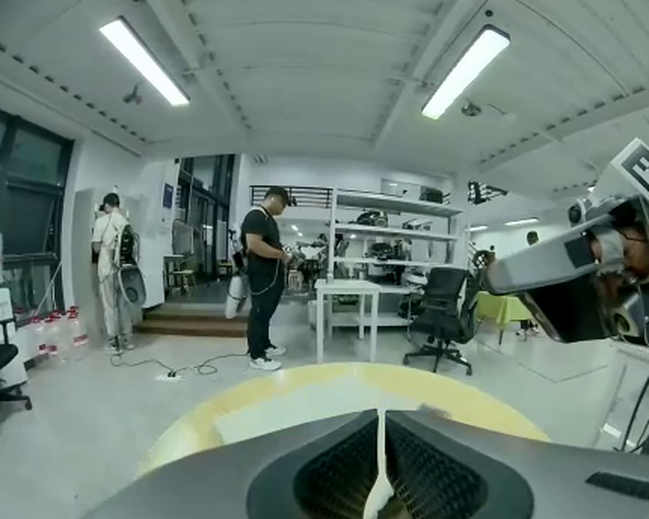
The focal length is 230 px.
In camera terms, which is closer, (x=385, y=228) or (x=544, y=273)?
(x=544, y=273)

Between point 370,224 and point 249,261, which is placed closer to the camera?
point 249,261

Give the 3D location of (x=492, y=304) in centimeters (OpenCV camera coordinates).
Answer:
(238.7, 57.4, 265.2)

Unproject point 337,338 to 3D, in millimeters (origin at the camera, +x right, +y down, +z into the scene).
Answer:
(144, 1040, 2909)

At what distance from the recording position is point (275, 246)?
204.7cm

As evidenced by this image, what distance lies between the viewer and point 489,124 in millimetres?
2439

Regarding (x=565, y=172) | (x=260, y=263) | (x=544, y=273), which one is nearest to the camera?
(x=544, y=273)

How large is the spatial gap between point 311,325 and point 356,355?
1159mm

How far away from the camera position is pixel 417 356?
2.242 m

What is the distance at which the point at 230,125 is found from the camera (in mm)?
3278

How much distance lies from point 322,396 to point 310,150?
3.925 metres

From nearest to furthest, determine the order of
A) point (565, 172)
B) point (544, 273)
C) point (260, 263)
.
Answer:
point (544, 273) < point (260, 263) < point (565, 172)

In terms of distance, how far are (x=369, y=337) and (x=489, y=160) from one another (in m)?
3.662

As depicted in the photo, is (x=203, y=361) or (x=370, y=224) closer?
(x=203, y=361)

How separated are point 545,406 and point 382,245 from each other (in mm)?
2821

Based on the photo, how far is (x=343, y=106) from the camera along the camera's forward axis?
9.286ft

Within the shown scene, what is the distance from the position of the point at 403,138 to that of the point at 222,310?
12.407ft

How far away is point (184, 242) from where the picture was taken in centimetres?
489.5

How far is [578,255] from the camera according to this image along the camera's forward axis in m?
0.099

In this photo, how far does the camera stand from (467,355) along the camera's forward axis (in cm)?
216.5

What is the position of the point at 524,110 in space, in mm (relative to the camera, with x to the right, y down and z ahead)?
(2194, -1943, 1903)

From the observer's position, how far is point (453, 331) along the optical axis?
5.642ft

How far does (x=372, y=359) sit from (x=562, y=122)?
147.19 inches
